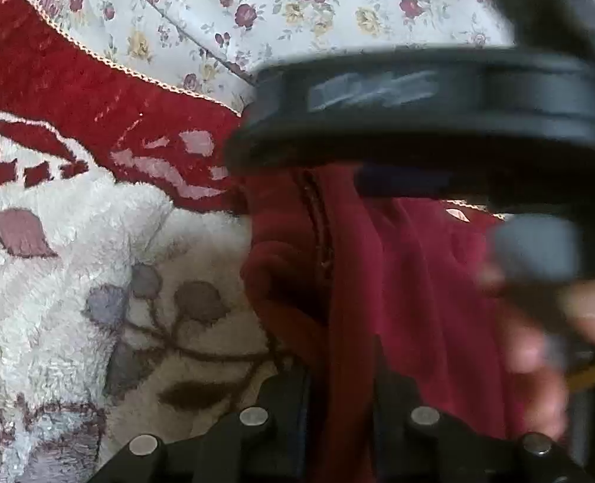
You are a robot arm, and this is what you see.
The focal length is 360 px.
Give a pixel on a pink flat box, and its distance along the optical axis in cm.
I don't see the pink flat box anywhere in the frame.

How far away from the viewer does the red garment at (404, 304) sit in cm?
Somewhere near 18.8 cm.

